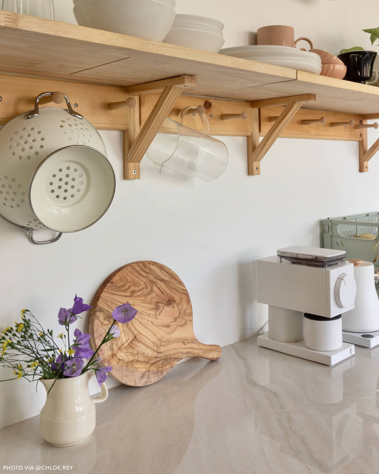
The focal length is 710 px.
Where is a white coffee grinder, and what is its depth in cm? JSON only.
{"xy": [307, 302], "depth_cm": 170.3}
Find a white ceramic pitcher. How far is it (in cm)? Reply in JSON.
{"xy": [69, 410], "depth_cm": 136.6}
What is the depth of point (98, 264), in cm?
155.6
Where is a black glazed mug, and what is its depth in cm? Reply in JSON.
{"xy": [358, 65], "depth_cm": 181.7}
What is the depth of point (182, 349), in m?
1.655
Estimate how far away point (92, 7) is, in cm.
125.3
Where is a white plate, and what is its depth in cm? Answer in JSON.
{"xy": [277, 56], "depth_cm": 150.7}
